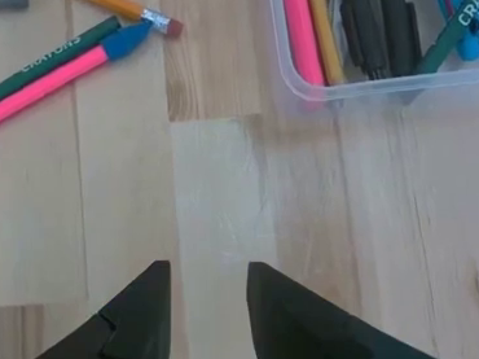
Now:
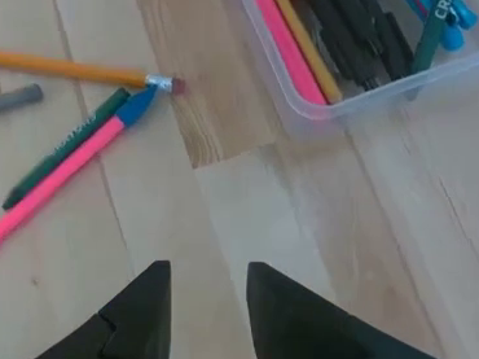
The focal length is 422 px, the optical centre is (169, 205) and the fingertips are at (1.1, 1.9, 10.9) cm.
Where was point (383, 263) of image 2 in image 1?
[335, 261]
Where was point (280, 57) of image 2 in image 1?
[285, 25]
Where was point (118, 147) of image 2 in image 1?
[96, 79]
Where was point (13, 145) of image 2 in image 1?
out of view
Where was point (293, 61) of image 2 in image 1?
[299, 31]
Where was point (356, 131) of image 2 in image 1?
[345, 121]
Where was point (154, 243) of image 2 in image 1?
[111, 191]
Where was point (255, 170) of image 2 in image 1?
[233, 138]
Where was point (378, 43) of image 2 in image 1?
[391, 33]
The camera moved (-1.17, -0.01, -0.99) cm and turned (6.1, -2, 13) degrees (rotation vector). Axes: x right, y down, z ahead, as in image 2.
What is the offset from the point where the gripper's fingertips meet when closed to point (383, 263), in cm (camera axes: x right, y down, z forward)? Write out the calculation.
In image 1: (335, 261)
Lens distortion: small, but the parallax is too slight for a reliable depth
Depth ≈ 19.5 cm
Right of the camera = (x - centre x) · depth / focal length = (383 - 169) · 19.5 / 422 = 9.9 cm
Down from the camera = (y - centre y) · depth / focal length = (263 - 205) · 19.5 / 422 = 2.7 cm
From the fingertips = (right, down, depth) - fingertips = (9.9, 2.7, 19.5) - (1.1, 1.9, 10.9) = (8.8, 0.8, 8.6) cm
Between the fingers? no
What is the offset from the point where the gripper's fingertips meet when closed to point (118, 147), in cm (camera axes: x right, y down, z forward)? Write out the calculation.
In image 1: (96, 79)
Lens distortion: small
Corrected for the turn = (96, 79) rotated by (-6.1, 2, -13) degrees = (92, 144)
Parallax in x = 92 - 118 = -26 px
Pixels from centre = 92 - 169 = -77 px
Depth = (focal length · move right - pixels from centre · move ahead) / parallax = (422 · (-1.17) - (-77) · (-0.99)) / (-26) = (-493.74 - 76.23) / (-26) = -569.97 / (-26) = 21.9 cm
Right of the camera = (x - centre x) · depth / focal length = (118 - 169) · 21.9 / 422 = -2.6 cm
Down from the camera = (y - centre y) · depth / focal length = (147 - 205) · 21.9 / 422 = -3.0 cm
From the fingertips = (right, down, depth) - fingertips = (-2.6, -3.0, 21.9) - (1.1, 1.9, 10.9) = (-3.7, -4.9, 11.0) cm
Between the fingers? no
